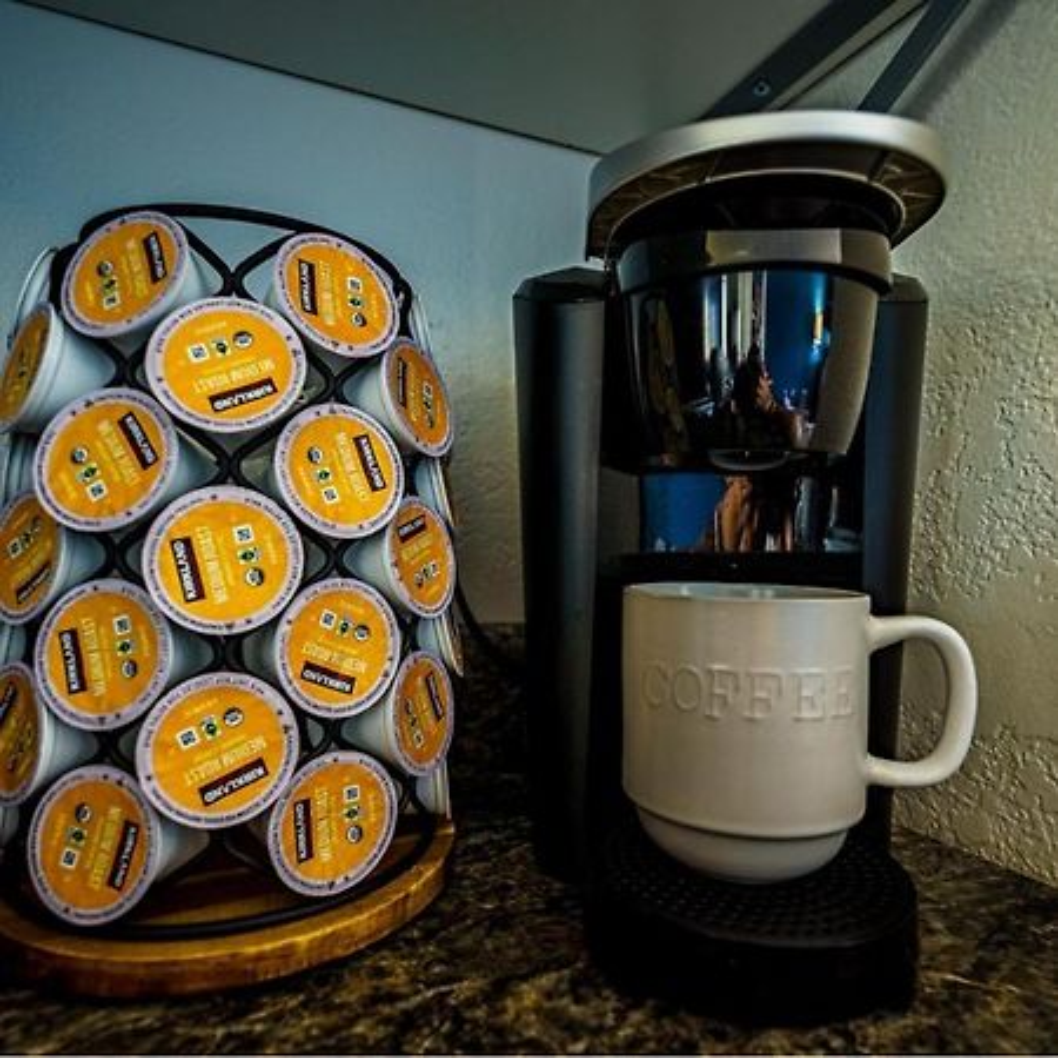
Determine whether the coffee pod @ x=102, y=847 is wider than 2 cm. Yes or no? yes
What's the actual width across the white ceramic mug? roughly 11.7 cm
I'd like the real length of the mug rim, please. roughly 9.0 cm
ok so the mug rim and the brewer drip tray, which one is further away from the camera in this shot the mug rim
